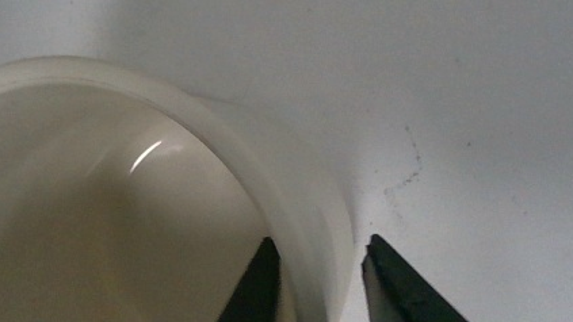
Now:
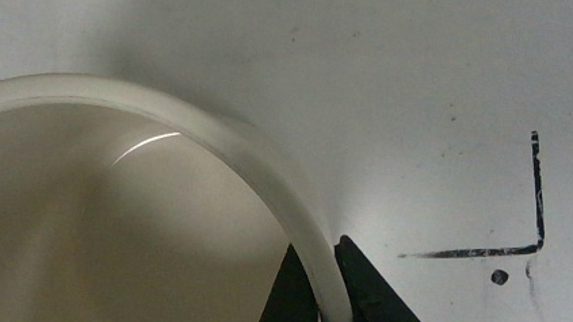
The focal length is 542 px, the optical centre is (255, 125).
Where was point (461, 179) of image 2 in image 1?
[163, 195]
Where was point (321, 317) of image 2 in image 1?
on the gripper
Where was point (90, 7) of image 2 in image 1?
out of view
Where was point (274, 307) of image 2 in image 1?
on the gripper
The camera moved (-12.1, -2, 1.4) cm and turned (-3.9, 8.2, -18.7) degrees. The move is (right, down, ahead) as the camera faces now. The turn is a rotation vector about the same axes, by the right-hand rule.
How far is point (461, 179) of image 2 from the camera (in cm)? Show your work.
In image 1: (163, 195)
Lens distortion: small
Without the rotation = (163, 195) rotated by (3.9, -8.2, 18.7) degrees = (70, 113)
Shift in x = 70 - 461 = -391 px
Pixels from centre = 70 - 255 = -185 px
Depth = (focal length * move right - pixels from centre * move ahead) / shift = (542 * (-12.1) - (-185) * 1.4) / (-391) = (-6558.2 - (-259)) / (-391) = -6299.2 / (-391) = 16.1 cm
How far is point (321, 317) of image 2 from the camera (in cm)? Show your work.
In image 1: it moves with the camera, so can't triangulate
Depth by eye: about 8.1 cm
